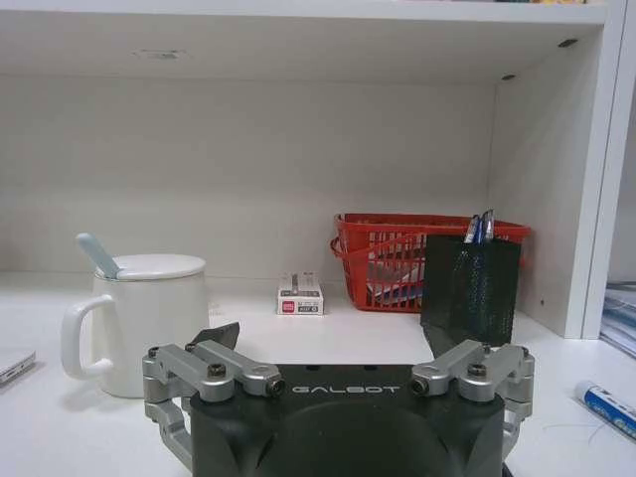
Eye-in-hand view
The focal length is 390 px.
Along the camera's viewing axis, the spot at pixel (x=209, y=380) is 117 mm out.
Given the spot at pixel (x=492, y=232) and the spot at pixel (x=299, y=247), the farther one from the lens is the spot at pixel (x=299, y=247).
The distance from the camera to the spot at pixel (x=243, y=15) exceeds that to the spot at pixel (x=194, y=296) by 78 mm.
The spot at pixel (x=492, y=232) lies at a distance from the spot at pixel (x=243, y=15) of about 348 mm.
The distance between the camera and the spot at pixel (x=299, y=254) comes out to 664 mm.
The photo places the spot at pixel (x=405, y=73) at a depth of 560 mm.
